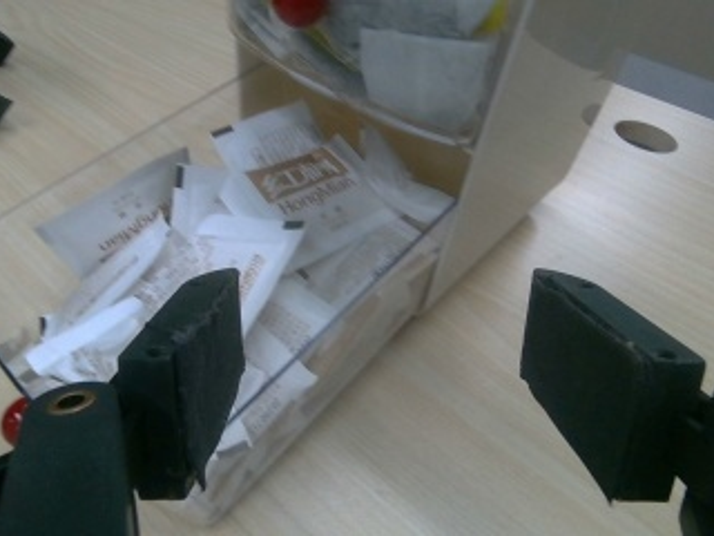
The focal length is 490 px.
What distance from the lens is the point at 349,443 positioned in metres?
0.192

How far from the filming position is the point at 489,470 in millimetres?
192

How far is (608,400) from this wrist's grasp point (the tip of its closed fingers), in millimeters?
52

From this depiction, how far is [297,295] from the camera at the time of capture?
0.178 m

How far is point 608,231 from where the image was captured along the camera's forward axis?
0.304m

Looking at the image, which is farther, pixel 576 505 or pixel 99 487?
pixel 576 505

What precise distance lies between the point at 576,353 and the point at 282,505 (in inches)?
5.15

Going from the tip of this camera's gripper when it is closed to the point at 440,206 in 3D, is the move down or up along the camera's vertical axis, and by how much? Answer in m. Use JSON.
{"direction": "up", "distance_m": 0.031}

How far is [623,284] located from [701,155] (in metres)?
0.188

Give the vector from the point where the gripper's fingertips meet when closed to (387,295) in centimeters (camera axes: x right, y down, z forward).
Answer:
(0.6, 0.3, 6.1)

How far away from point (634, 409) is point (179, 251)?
0.161 meters

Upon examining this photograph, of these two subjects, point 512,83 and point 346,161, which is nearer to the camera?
point 512,83

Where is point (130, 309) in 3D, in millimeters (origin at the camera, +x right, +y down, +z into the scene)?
(-78, 14, 164)

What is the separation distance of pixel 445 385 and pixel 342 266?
7.3 cm

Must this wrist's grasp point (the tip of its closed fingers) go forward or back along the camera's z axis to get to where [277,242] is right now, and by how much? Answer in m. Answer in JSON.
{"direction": "forward", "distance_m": 0.065}

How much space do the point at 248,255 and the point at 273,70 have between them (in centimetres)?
9.8

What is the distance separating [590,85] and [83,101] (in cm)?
32.3

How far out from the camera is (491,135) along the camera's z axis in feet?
0.512

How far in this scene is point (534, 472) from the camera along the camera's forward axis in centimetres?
19.4

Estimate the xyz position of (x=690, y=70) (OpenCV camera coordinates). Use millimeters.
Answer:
(946, -561, 1405)

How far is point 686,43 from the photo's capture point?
4.525 ft

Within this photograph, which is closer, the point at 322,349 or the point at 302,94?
the point at 322,349

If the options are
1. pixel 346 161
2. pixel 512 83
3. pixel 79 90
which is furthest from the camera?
pixel 79 90

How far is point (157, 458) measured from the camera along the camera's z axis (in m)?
0.070

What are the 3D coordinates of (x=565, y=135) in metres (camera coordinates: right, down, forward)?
(0.101, -0.065, 0.240)

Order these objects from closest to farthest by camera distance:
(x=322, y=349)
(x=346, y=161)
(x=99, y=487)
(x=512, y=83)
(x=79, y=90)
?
1. (x=99, y=487)
2. (x=512, y=83)
3. (x=322, y=349)
4. (x=346, y=161)
5. (x=79, y=90)

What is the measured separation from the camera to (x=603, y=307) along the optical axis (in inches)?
3.29
